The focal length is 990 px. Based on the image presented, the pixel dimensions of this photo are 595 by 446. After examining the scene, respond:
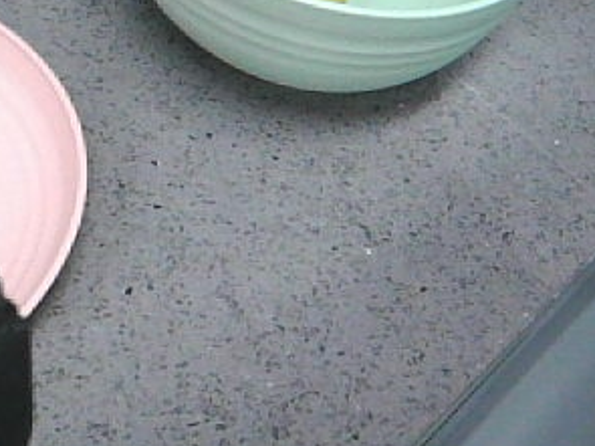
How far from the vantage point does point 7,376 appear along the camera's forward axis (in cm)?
9.9

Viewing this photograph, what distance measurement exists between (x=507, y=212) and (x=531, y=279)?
0.109ft

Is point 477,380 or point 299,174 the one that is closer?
point 477,380

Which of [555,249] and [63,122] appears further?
[555,249]

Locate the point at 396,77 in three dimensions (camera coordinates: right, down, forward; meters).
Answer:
(0.040, -0.059, 0.397)

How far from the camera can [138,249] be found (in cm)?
38.5

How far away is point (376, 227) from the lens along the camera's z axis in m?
0.411

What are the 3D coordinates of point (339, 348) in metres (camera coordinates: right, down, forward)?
(0.016, 0.047, 0.377)

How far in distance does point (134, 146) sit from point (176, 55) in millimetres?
54

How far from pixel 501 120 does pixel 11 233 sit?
0.222 meters

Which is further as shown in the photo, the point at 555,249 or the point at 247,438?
the point at 555,249

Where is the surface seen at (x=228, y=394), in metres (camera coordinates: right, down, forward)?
(-0.024, 0.060, 0.360)

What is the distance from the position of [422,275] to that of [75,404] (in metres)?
0.141

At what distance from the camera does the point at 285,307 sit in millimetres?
383

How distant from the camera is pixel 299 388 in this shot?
366mm

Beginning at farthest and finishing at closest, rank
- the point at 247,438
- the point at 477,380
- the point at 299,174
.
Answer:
the point at 299,174 > the point at 477,380 > the point at 247,438

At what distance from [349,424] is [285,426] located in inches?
0.92

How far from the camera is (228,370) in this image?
0.365m

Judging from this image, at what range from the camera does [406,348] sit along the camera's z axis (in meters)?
0.382

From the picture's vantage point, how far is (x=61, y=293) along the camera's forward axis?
37.0cm

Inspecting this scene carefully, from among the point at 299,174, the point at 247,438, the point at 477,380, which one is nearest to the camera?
the point at 247,438

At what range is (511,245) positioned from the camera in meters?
0.418

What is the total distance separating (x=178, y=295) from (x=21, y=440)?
274 mm
